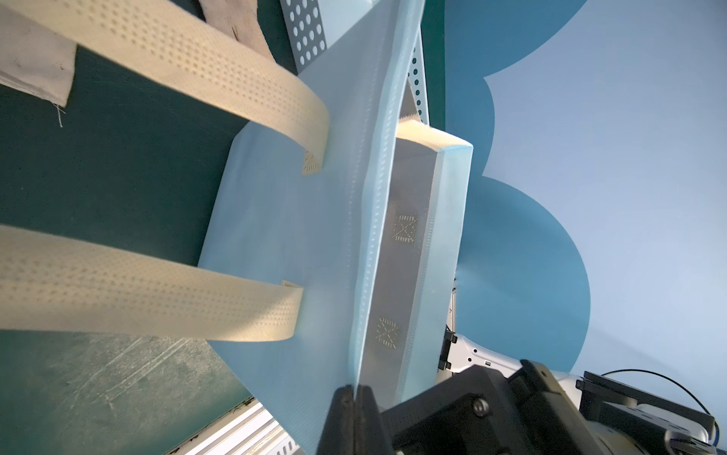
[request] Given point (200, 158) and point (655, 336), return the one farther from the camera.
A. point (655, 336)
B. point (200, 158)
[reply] A. point (655, 336)
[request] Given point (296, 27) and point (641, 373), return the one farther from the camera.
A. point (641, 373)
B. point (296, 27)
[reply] A. point (641, 373)
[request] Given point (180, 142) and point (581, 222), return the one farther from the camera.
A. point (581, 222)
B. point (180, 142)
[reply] A. point (581, 222)
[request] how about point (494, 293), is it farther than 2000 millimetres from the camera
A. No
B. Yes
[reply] A. No
